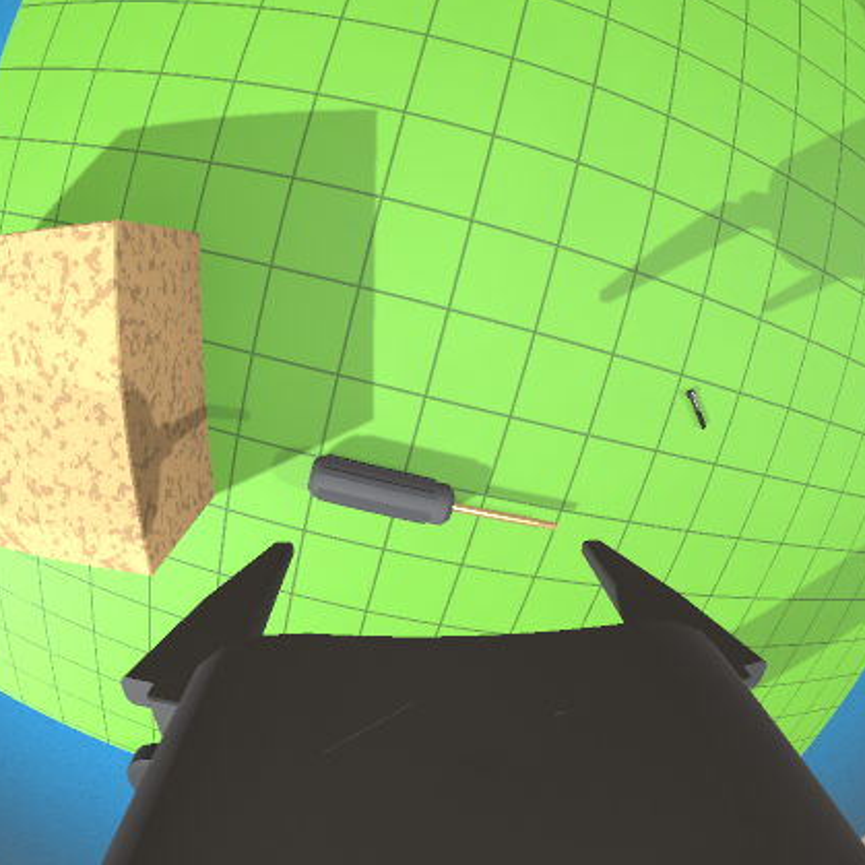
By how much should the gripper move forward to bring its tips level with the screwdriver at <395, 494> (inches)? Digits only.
3.4
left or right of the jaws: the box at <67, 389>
left
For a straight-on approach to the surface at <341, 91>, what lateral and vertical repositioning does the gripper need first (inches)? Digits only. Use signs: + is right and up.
-1.5, +6.2
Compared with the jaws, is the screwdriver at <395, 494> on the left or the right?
left
